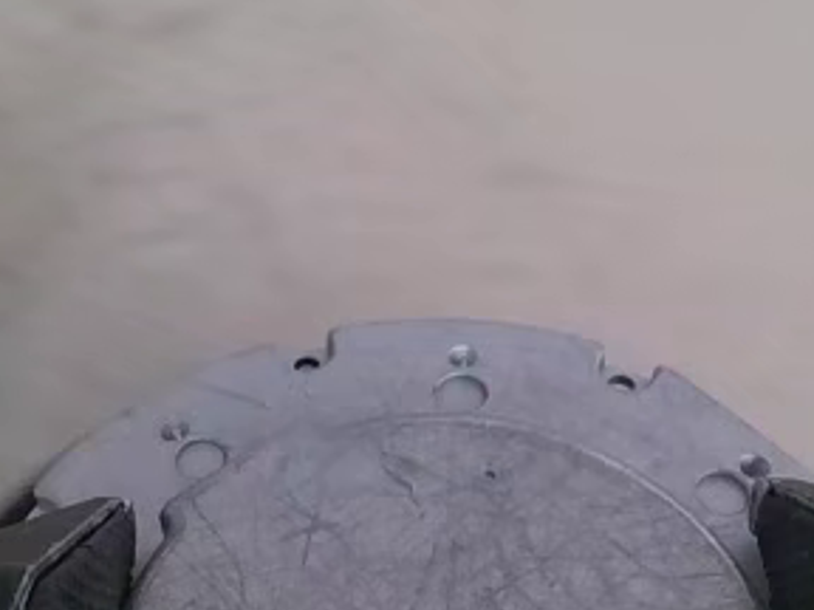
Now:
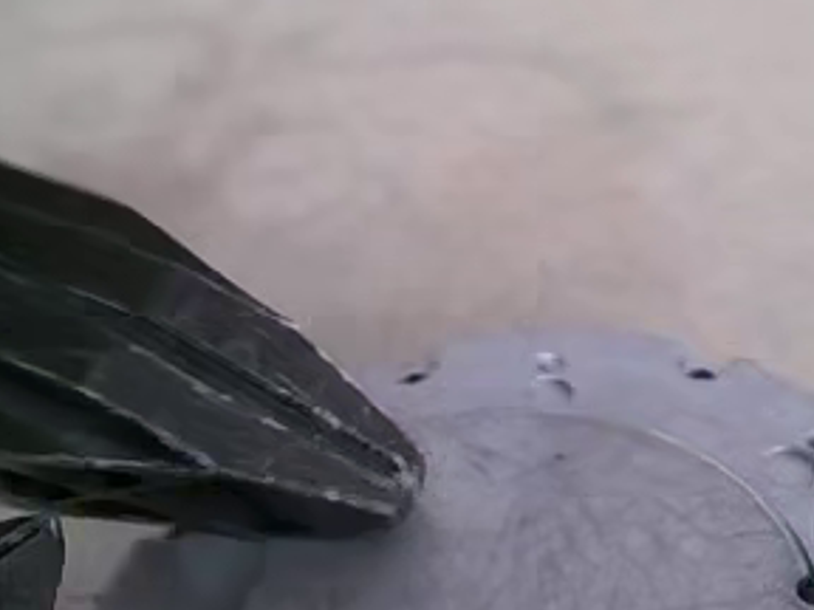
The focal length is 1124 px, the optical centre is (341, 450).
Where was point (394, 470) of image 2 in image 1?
moved
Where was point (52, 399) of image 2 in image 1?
moved
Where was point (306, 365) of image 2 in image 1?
moved
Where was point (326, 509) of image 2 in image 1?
moved
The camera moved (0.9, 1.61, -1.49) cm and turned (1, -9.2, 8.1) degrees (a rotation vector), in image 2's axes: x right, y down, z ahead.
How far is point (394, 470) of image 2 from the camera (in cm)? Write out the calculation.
In image 1: it moved, so can't triangulate
Depth ≈ 11.5 cm
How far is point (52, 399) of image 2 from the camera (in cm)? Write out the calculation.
In image 1: it moved, so can't triangulate
Depth ≈ 10.8 cm
